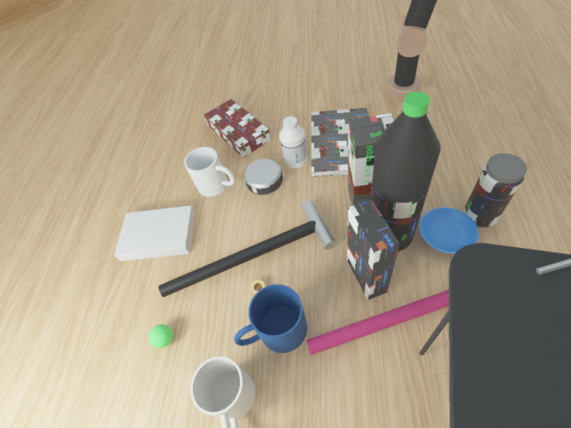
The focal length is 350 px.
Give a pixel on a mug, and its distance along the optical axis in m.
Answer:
(276,319), 0.611 m

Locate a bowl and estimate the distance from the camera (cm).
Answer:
[448, 229], 66.7 cm

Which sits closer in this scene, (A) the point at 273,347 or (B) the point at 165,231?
(A) the point at 273,347

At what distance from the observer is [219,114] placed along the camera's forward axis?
2.983 feet

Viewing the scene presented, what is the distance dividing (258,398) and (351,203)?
406 mm

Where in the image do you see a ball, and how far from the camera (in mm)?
(161, 336), 587 mm

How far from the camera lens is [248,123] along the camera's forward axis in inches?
34.37

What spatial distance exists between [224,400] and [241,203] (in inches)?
15.35

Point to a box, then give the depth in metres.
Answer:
(156, 234), 0.727 metres

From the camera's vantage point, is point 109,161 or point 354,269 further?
point 109,161

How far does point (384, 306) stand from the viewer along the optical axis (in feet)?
1.978

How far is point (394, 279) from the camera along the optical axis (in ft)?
2.061

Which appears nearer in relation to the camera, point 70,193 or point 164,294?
point 164,294

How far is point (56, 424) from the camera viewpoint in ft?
1.850

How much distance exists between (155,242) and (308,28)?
2.912 feet

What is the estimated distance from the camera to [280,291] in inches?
22.47

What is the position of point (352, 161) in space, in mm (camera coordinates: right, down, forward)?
(121, -94, 627)

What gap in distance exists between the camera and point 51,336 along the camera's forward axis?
0.654m

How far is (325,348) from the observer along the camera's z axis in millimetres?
558

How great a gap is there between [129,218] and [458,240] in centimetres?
67.1

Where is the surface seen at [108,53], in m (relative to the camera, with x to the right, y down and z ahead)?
(-0.638, -0.577, 1.260)
